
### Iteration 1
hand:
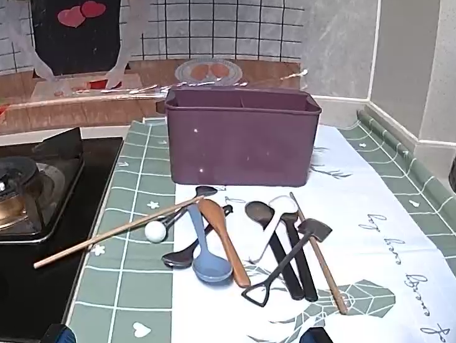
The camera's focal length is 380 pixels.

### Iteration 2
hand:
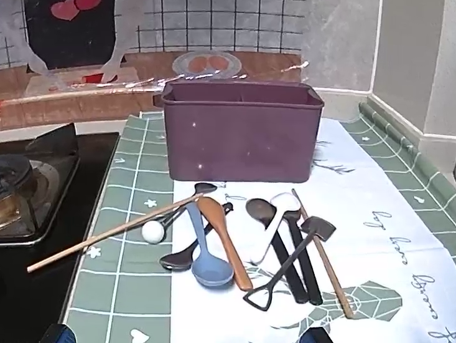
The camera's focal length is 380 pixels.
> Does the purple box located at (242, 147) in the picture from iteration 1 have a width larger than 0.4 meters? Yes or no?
no
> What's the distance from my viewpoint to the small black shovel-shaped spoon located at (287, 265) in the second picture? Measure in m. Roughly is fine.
It's about 0.34 meters away.
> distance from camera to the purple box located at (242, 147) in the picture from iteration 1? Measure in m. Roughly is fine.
0.46 meters.
